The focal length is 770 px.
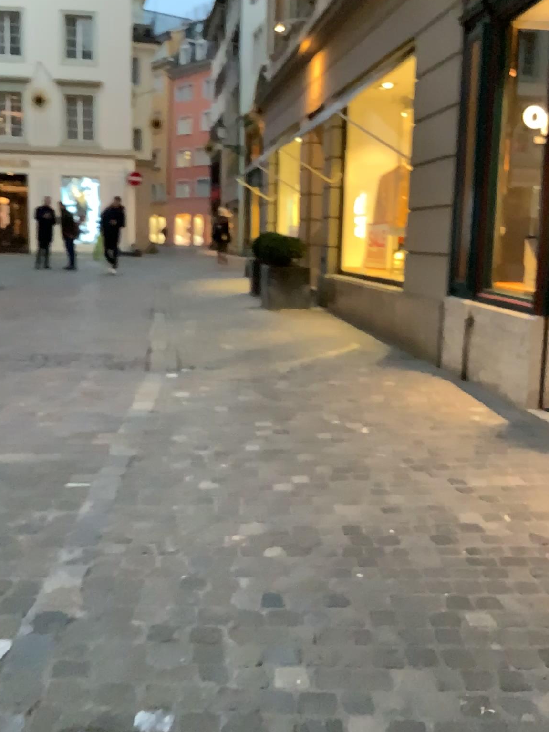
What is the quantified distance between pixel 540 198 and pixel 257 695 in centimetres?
379

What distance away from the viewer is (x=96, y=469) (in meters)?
3.67

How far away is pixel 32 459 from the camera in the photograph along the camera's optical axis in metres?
3.77

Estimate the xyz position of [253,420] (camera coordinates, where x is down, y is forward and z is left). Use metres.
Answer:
(0.33, 4.66, 0.12)

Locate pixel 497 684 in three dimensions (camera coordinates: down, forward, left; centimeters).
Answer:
(85, 209, -59)

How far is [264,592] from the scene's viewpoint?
2.56m

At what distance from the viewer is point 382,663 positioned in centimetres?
217

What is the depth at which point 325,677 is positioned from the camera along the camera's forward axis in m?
2.10

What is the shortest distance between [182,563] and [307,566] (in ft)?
1.45

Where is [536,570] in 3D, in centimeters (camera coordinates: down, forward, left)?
(72, 274, -92)

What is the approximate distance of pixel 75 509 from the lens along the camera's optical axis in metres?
3.18

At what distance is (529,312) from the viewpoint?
4.99 metres

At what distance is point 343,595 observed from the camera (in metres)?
2.55

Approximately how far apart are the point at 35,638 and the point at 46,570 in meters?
0.43

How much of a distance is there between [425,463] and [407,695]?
1970 mm

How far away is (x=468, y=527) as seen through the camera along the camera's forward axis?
10.2 feet
